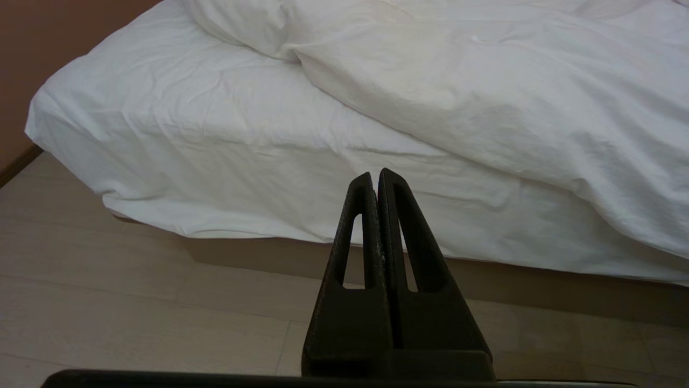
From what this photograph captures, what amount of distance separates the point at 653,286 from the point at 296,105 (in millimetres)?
905

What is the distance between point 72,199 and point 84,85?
76.6cm

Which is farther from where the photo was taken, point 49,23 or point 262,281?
point 49,23

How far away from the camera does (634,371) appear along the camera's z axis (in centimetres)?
80.4

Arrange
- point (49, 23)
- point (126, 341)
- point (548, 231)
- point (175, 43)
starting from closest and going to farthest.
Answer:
point (548, 231) < point (175, 43) < point (126, 341) < point (49, 23)

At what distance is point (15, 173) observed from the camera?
1.320 meters

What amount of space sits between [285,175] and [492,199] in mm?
349

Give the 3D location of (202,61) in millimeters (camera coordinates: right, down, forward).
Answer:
(-287, -273, 695)

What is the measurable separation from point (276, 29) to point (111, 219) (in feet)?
2.997

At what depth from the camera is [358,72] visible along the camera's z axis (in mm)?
535

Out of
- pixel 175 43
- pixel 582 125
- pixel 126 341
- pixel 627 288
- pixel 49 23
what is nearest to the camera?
pixel 582 125

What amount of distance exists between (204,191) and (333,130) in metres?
0.312

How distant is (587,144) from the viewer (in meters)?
0.466

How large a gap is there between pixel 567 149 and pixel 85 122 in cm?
81.4

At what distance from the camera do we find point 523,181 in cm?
54.1

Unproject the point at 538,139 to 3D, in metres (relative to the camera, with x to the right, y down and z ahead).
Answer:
(0.261, -0.080, 0.477)

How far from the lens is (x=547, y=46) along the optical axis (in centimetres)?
52.6

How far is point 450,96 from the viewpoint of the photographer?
502 millimetres

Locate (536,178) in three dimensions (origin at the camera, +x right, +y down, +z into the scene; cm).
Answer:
(27.5, -2.9, 50.9)

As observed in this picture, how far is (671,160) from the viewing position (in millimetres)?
452

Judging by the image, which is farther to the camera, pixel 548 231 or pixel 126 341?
pixel 126 341

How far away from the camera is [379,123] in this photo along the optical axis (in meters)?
0.565

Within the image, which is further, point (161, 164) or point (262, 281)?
point (262, 281)
